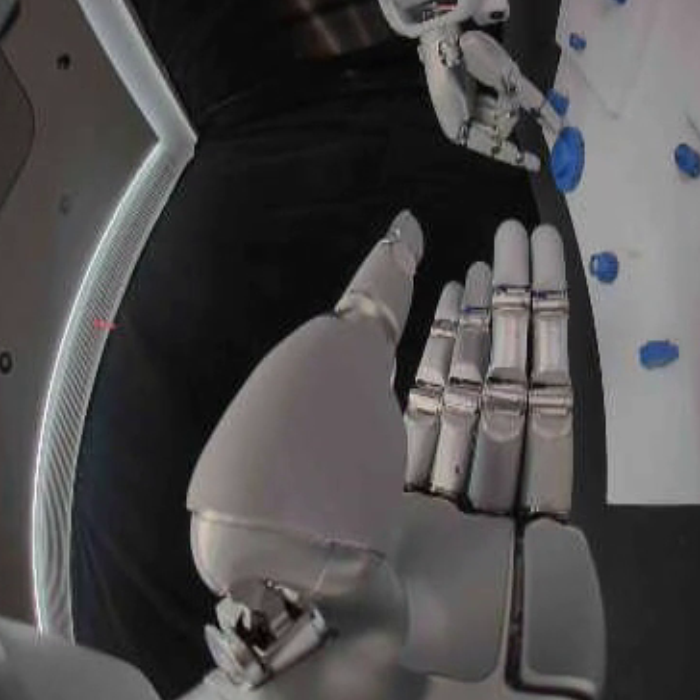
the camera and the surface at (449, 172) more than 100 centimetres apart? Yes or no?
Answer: no
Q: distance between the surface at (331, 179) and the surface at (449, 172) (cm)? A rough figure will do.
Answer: 41 centimetres
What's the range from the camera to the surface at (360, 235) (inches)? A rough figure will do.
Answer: 30 inches
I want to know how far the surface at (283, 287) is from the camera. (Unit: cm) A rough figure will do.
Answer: 79 centimetres
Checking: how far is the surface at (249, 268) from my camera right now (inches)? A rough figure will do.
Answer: 34 inches
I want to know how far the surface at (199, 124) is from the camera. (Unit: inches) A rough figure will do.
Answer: 48 inches
